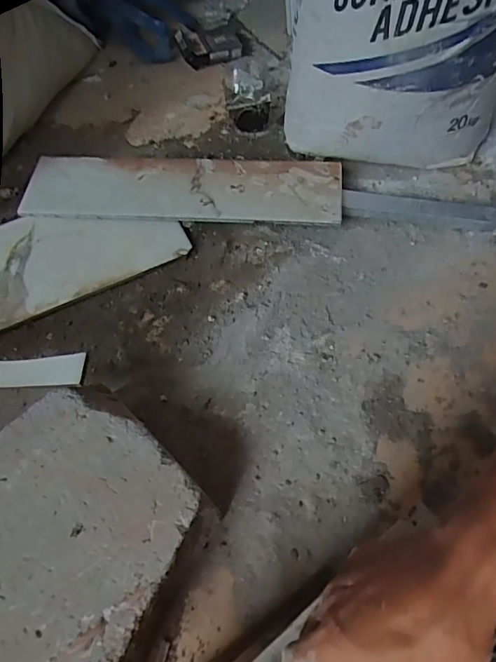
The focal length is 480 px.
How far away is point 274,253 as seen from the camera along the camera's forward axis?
55.2 cm

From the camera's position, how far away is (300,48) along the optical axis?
0.528m

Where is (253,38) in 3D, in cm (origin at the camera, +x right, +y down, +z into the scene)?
(0.9, -45.7, 74.3)

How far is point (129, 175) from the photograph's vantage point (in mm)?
591

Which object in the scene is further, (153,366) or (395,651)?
(153,366)

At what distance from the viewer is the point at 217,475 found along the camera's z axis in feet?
1.452

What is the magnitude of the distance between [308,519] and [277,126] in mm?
506

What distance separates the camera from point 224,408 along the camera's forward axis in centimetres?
47.2

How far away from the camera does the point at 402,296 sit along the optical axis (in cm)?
52.0

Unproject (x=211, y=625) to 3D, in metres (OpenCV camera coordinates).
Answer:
(-0.030, 0.241, 0.390)

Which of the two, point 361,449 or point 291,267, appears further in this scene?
point 291,267

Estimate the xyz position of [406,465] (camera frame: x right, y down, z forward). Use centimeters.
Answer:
(14.7, 12.5, 44.0)

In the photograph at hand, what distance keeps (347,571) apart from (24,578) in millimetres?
234

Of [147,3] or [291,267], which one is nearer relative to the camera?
[291,267]

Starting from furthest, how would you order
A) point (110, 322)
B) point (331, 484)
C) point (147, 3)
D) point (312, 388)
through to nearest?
point (147, 3), point (110, 322), point (312, 388), point (331, 484)

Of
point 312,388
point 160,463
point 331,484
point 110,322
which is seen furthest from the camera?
point 110,322

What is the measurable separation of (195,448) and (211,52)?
587mm

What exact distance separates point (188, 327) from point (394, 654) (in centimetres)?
36.2

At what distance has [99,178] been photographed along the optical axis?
59.2 centimetres

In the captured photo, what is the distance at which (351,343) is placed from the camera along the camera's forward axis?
0.499 m

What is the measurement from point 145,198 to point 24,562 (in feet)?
1.313

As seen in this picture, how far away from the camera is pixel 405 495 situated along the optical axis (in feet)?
1.405

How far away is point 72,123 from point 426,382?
1.960ft
